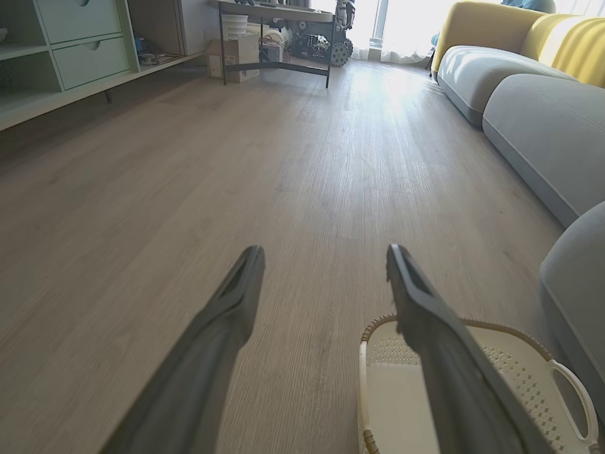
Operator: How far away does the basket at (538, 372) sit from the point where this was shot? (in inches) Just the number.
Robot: 17.3
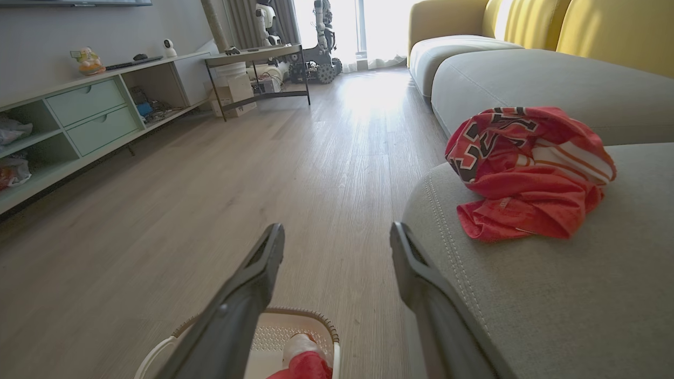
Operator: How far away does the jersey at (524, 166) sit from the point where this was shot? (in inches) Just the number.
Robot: 11.5
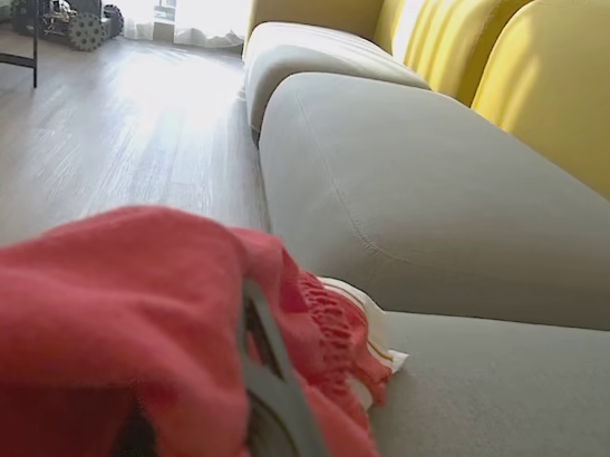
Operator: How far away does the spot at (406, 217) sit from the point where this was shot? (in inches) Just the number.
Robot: 31.7
